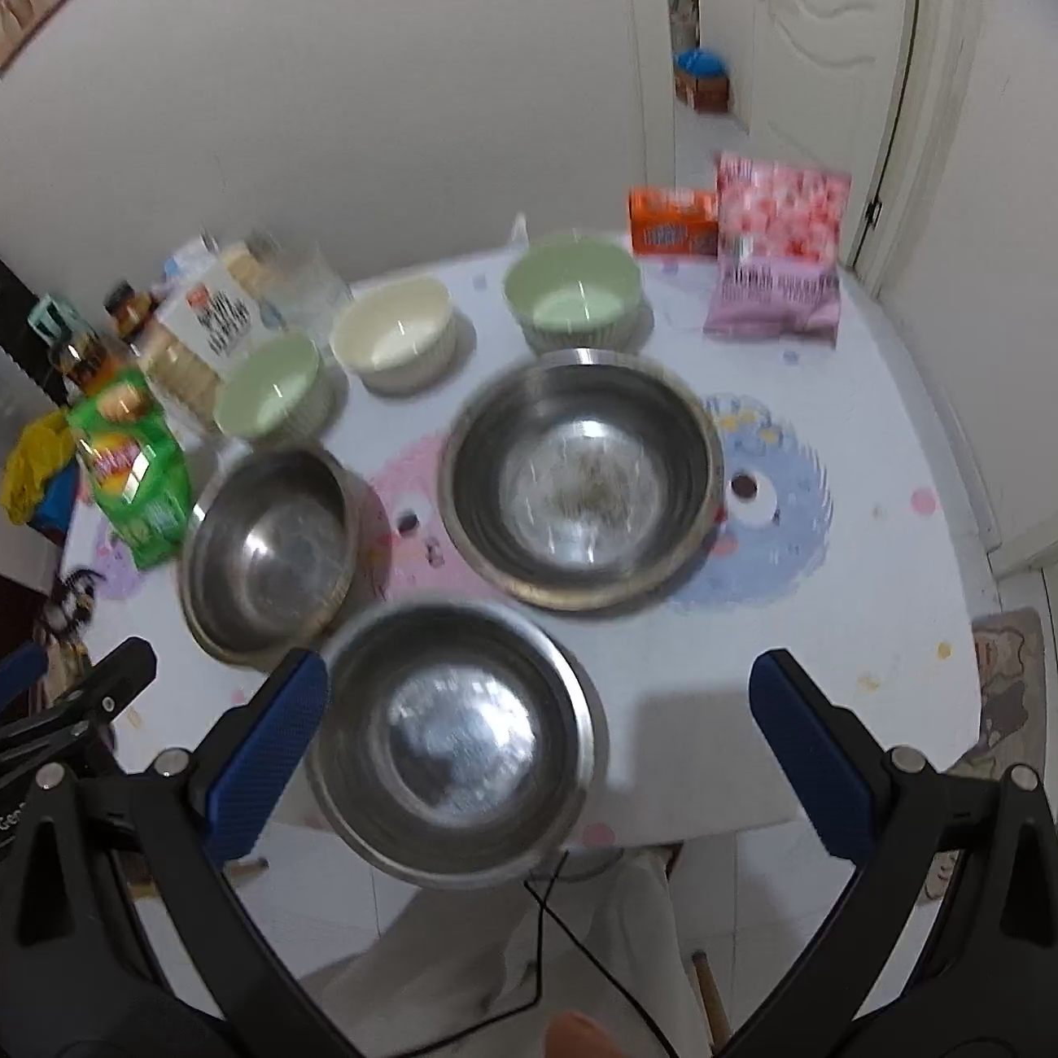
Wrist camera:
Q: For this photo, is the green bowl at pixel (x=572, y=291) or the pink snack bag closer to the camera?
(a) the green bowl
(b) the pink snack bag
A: b
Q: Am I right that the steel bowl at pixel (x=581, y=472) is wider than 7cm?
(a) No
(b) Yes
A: b
